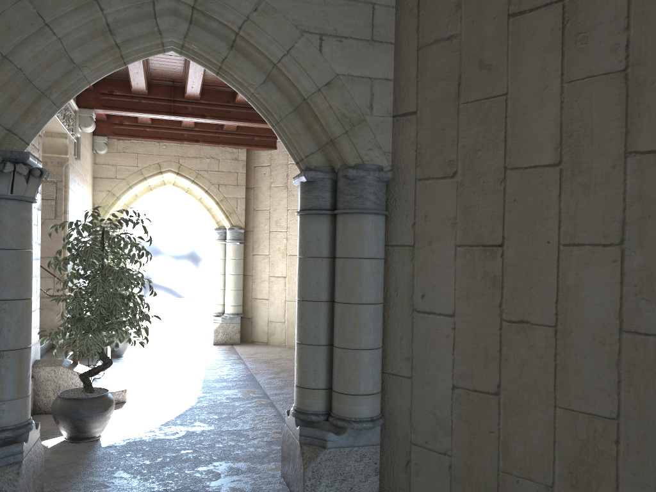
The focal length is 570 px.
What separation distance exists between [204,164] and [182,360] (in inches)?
117

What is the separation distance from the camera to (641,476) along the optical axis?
7.02ft

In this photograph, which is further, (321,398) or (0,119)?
(321,398)

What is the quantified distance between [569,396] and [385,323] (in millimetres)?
1014

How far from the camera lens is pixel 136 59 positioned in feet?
9.20

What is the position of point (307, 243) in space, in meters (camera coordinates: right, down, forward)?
(-0.11, -0.15, 3.01)

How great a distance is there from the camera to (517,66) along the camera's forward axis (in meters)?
2.51

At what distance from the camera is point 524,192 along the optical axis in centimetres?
248

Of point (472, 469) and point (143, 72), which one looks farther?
point (143, 72)

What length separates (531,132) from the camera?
246cm

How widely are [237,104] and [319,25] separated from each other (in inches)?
167

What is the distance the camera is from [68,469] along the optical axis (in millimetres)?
3367

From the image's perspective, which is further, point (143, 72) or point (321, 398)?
point (143, 72)

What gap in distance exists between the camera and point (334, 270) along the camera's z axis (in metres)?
3.01

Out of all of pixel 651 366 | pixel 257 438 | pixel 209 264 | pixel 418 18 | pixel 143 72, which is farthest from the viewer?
pixel 209 264

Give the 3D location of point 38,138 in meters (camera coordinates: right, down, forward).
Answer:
(-2.33, -1.08, 4.58)

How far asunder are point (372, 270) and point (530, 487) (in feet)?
4.02

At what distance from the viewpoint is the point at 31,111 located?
2.61m

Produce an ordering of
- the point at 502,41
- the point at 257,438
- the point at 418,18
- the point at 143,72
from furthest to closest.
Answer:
the point at 143,72
the point at 257,438
the point at 418,18
the point at 502,41

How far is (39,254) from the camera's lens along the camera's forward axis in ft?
15.4

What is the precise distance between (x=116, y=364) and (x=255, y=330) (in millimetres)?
2859

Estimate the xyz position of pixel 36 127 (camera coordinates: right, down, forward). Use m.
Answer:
(-1.37, -0.68, 2.66)

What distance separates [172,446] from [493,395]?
2272 mm
